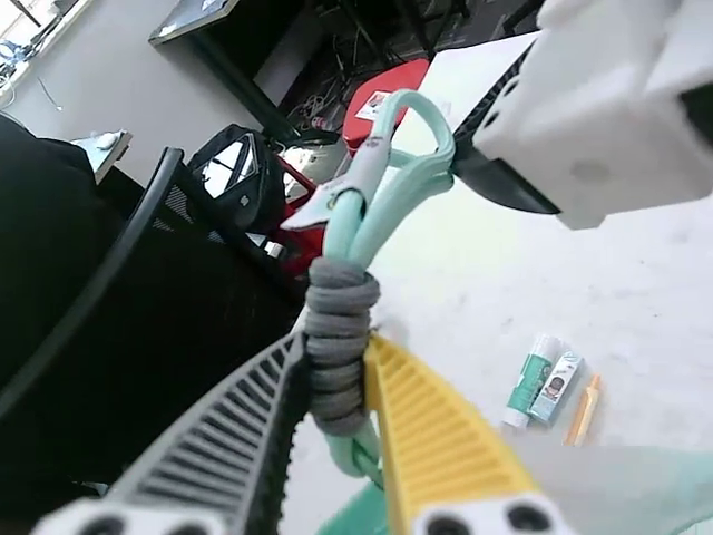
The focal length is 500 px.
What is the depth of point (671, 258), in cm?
41.1
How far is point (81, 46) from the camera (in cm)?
197.3
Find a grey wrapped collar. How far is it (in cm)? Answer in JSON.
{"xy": [338, 324], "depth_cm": 12.2}
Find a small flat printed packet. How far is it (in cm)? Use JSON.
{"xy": [554, 387], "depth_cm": 39.0}
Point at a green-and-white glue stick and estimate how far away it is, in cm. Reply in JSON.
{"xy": [530, 380], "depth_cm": 40.1}
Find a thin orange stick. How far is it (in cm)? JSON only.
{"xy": [584, 410], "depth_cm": 38.4}
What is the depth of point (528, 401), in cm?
39.4
